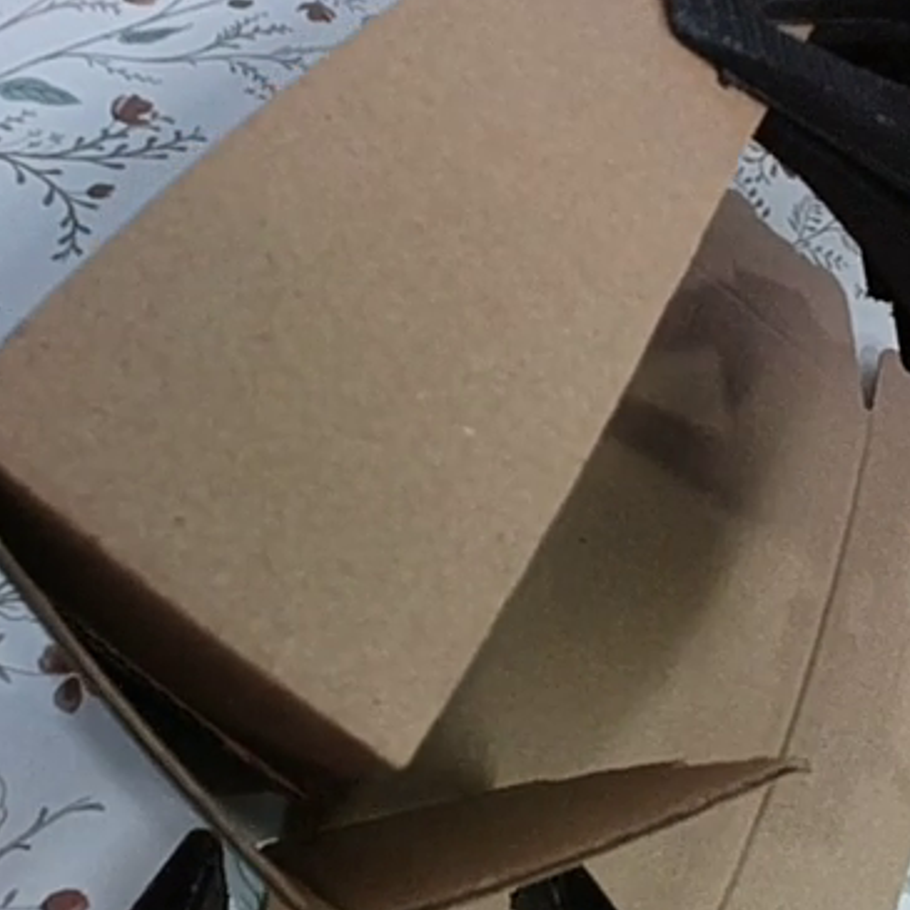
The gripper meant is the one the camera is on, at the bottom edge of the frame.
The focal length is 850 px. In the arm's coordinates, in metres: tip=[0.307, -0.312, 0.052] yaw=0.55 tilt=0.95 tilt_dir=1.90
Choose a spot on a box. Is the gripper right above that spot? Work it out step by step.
Box: pixel (432, 562)
Spot straight below the gripper: (288, 865)
Offset right in the picture ≈ -0.007 m, ignoring height (the point only appears right of the landing spot because of the viewpoint)
Offset up in the picture ≈ 0.027 m
Picture right, in the arm's axes = (cos(yaw), sin(yaw)) = (cos(0.55), sin(0.55)) = (0.853, 0.523)
Picture up, in the arm's axes = (-sin(yaw), cos(yaw)) = (-0.523, 0.853)
Move = offset right × picture right + offset up × picture up = -0.007 × (0.853, 0.523) + 0.027 × (-0.523, 0.853) = (-0.020, 0.019) m
Goal = tip + move = (0.307, -0.312) + (-0.020, 0.019) = (0.287, -0.293) m
Length of the move = √((-0.020)² + 0.019²) = 0.028 m
Lined up (within 0.02 m)? 0.028 ≥ 0.02, so no
